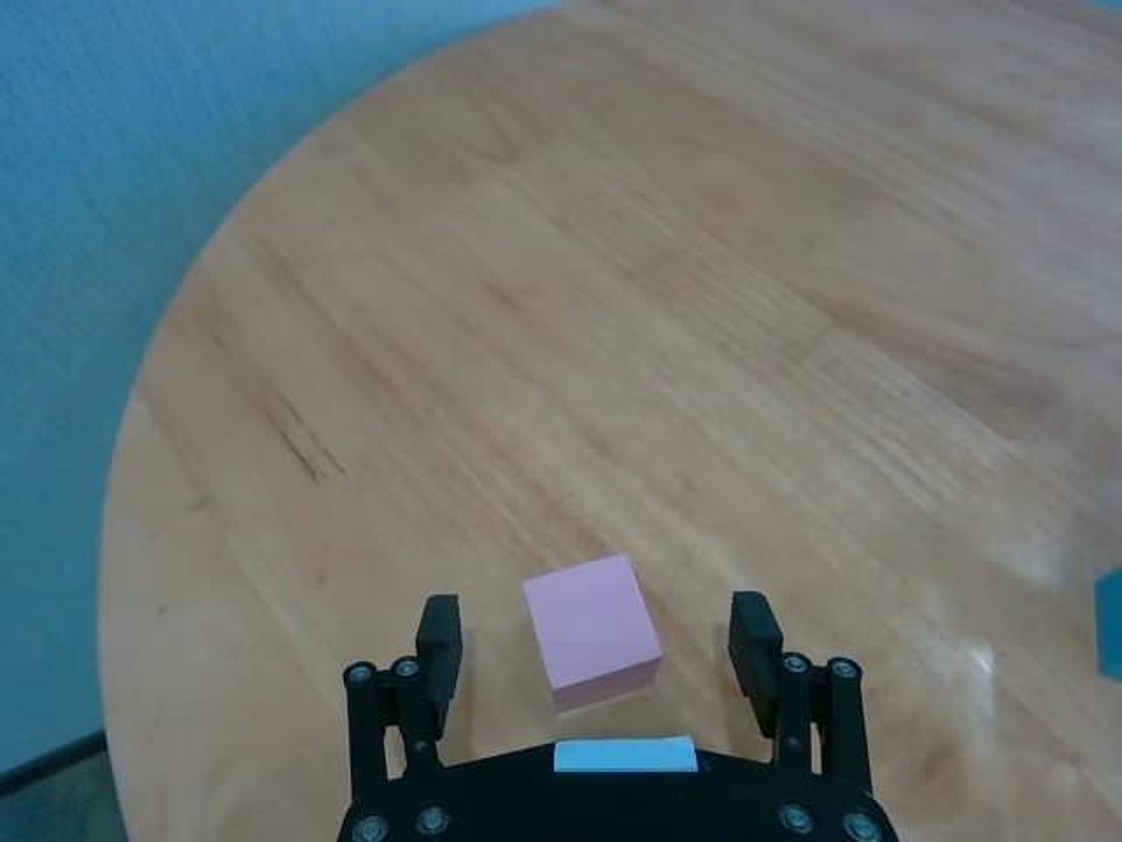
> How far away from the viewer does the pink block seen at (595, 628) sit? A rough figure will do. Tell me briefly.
Approximately 176 mm.
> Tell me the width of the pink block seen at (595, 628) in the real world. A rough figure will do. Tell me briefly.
Close to 29 mm.
